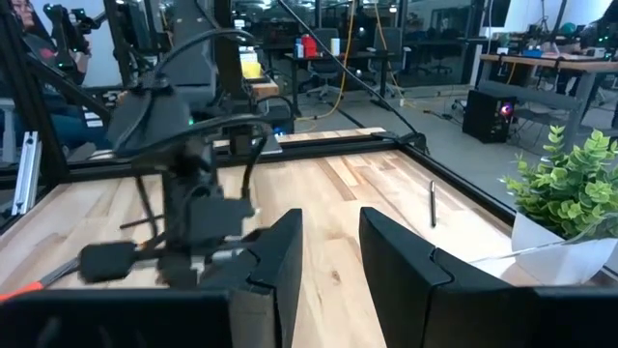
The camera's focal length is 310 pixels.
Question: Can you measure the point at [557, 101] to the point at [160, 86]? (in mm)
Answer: Roughly 3492 mm.

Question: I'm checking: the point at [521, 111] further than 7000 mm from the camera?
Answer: No.

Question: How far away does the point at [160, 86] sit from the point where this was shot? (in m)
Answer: Roughly 0.253 m.

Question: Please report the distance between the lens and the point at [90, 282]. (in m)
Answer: Roughly 0.245 m.

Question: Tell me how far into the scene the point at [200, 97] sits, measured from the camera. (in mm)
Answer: Roughly 286 mm.

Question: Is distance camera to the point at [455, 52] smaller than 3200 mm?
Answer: No.

